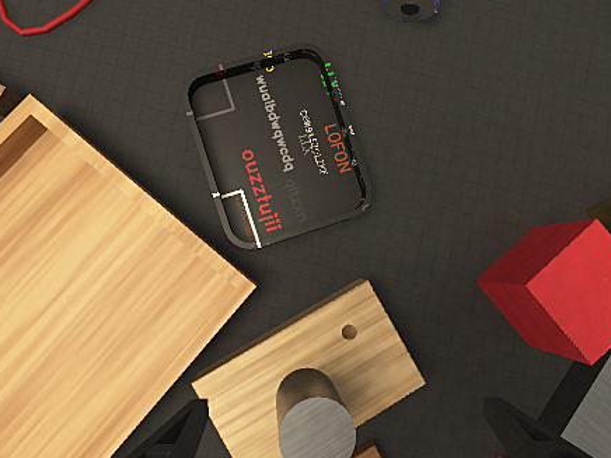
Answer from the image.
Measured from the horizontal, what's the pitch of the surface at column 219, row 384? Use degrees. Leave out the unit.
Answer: 0
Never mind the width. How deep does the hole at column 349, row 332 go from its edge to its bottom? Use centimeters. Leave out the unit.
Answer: 1.1
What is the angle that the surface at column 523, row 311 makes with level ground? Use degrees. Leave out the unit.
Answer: 90
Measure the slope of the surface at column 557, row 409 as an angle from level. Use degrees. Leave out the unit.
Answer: 90
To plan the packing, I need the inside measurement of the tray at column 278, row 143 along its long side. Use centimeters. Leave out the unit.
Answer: 7.9
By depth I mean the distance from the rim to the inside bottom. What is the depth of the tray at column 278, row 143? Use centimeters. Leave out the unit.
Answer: 1.0
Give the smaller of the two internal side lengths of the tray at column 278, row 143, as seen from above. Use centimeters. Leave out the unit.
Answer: 6.4
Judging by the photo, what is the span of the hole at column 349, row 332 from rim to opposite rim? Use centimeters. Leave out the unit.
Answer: 0.7
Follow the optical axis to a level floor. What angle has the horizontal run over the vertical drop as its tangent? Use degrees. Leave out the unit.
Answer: 7
